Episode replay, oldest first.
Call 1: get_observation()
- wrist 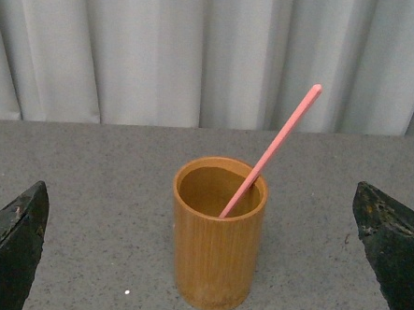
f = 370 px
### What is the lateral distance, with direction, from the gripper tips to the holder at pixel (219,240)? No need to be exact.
Right by 4 cm

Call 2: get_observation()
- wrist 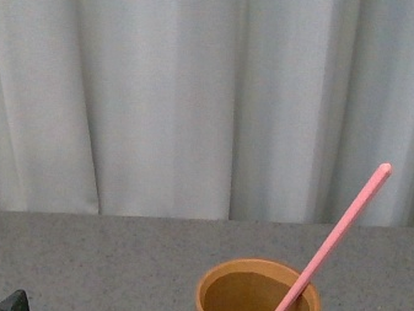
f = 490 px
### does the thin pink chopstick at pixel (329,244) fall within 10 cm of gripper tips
No

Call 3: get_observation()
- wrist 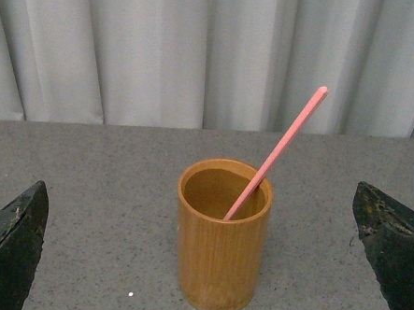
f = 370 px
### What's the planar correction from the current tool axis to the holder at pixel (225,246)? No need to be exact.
Right by 4 cm, down by 18 cm

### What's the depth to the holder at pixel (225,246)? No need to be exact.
31 cm

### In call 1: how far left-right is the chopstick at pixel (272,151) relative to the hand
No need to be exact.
Right by 8 cm

